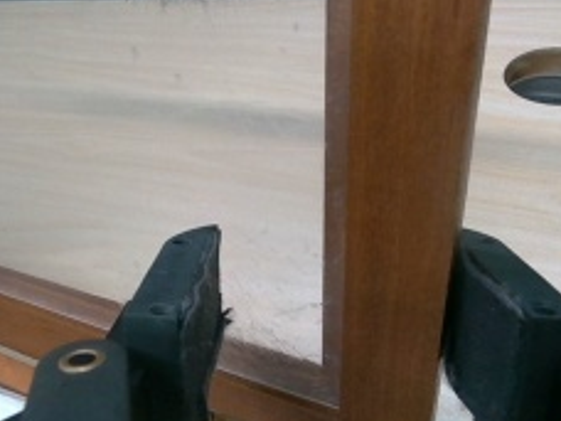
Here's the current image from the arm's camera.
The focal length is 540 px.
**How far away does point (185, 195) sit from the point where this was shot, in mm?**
It's about 101 mm away.

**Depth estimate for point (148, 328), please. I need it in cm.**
That's 7.1 cm.

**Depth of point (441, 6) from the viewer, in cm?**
Around 6.5 cm.

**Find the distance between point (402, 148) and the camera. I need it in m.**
About 0.073 m from the camera.

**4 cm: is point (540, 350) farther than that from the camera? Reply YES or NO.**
YES

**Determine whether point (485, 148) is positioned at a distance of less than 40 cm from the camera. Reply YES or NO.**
YES

